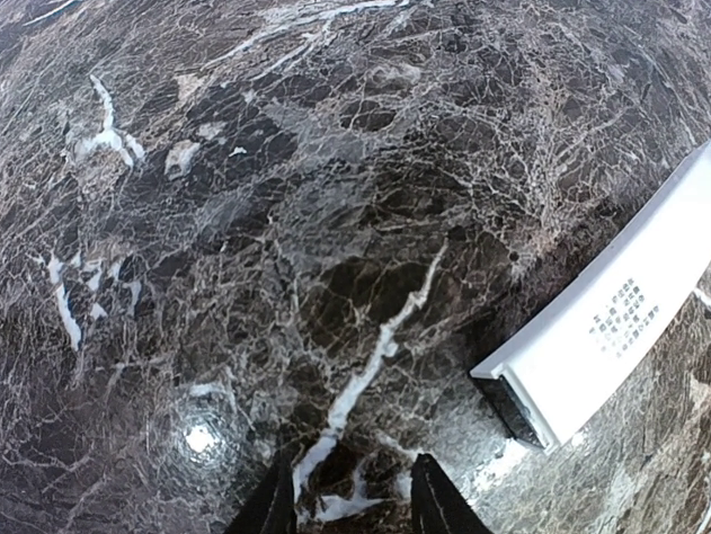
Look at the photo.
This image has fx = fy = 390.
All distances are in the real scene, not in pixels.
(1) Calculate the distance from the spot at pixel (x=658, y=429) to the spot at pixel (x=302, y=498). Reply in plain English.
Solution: The distance from the spot at pixel (x=658, y=429) to the spot at pixel (x=302, y=498) is 13.0 centimeters.
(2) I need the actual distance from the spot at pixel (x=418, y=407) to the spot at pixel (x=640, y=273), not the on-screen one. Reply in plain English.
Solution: The distance from the spot at pixel (x=418, y=407) to the spot at pixel (x=640, y=273) is 7.8 centimeters.
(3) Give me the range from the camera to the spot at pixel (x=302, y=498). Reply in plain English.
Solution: The spot at pixel (x=302, y=498) appears at a camera distance of 10.1 centimeters.
